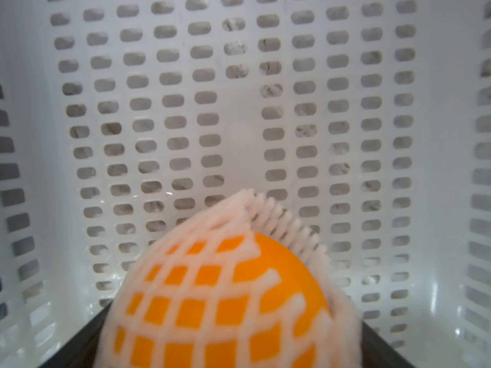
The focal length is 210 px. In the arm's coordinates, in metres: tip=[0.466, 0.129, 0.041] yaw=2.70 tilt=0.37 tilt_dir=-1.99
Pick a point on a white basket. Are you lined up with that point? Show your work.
White basket: pixel (370, 123)
Where the gripper would land: (227, 282)
Gap right in the picture ≈ 0.069 m
Gap up in the picture ≈ 0.078 m
Picture right, in the arm's axes = (cos(yaw), sin(yaw)) = (cos(2.70), sin(2.70)) = (-0.904, 0.427)
Picture up, in the arm's axes = (-sin(yaw), cos(yaw)) = (-0.427, -0.904)
Move = gap right · picture right + gap up · picture up = 0.069 · (-0.904, 0.427) + 0.078 · (-0.427, -0.904) = (-0.096, -0.041) m
Target = tip + move = (0.466, 0.129) + (-0.096, -0.041) = (0.370, 0.088) m
Distance to move = √((-0.096)² + (-0.041)²) = 0.104 m
Lined up (within 0.02 m)? 0.104 ≥ 0.02, so no
